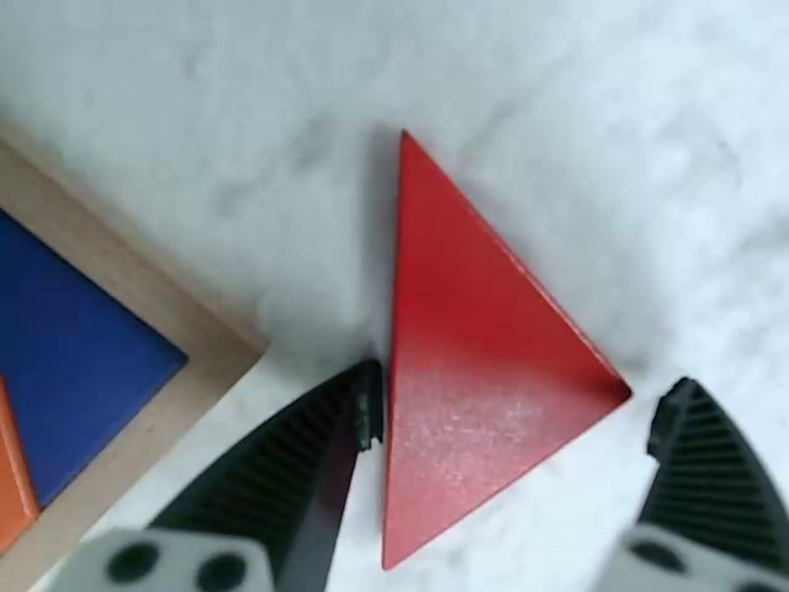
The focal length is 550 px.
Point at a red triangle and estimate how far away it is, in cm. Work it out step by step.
Pixel: (497, 379)
Endpoints: (392, 350), (603, 360)
Size in pixels = √((603 - 392)² + (360 - 350)²) = 211 px
True size ≈ 4.3 cm
Depth = focal length · true size / size in pixels = 550 · 4.3 / 211 = 11.2 cm
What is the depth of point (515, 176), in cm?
10.8
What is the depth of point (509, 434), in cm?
11.8
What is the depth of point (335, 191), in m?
0.11
